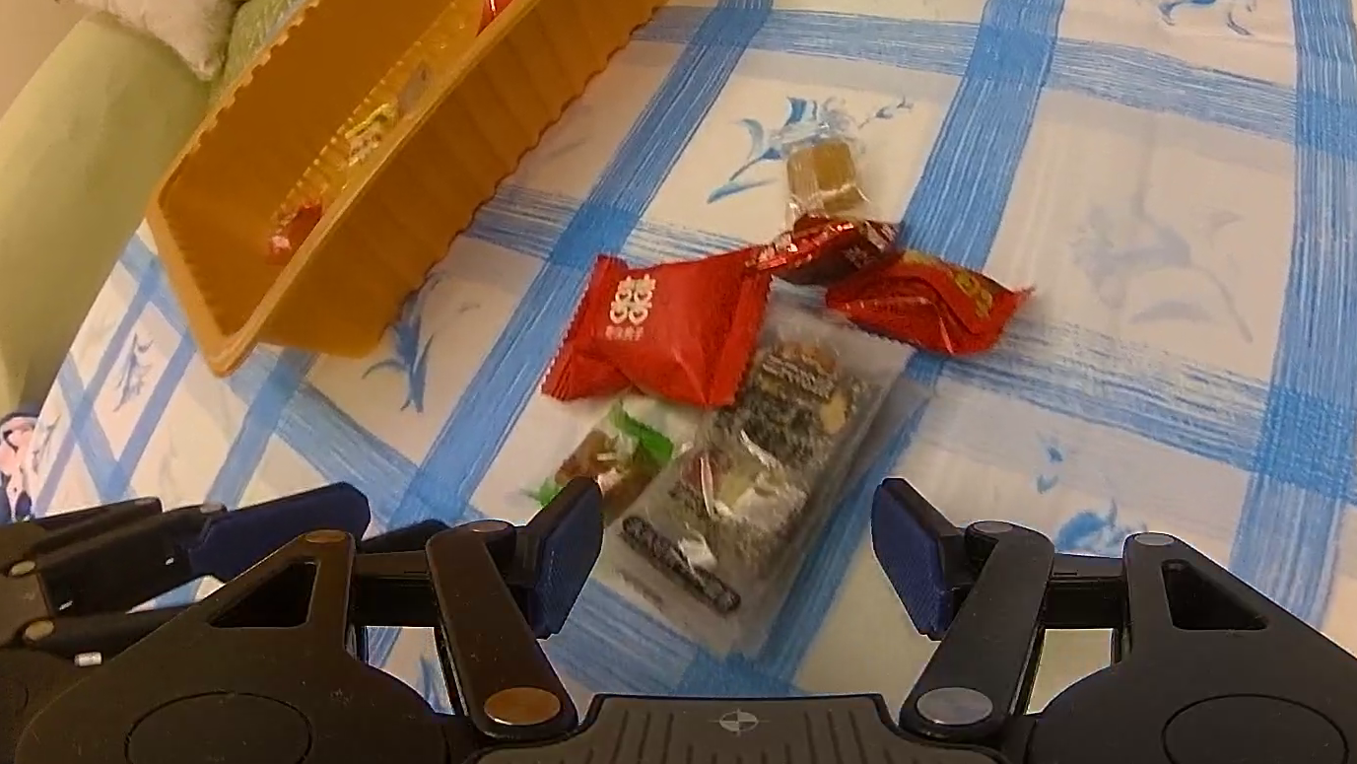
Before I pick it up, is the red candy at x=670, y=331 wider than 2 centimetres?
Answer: yes
